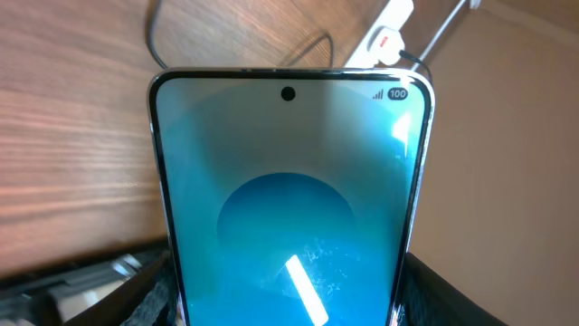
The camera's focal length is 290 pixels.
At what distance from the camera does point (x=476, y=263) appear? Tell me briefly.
Looking through the camera, point (x=476, y=263) is about 75.8 centimetres away.

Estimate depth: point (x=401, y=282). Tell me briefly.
Point (x=401, y=282) sits 8.8 centimetres from the camera.

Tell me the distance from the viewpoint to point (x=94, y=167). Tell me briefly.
In camera coordinates, point (x=94, y=167) has a depth of 30.6 centimetres.

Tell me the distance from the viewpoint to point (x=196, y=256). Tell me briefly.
Point (x=196, y=256) sits 8.6 centimetres from the camera.

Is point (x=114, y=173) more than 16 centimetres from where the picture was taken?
Yep

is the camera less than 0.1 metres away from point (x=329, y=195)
Yep

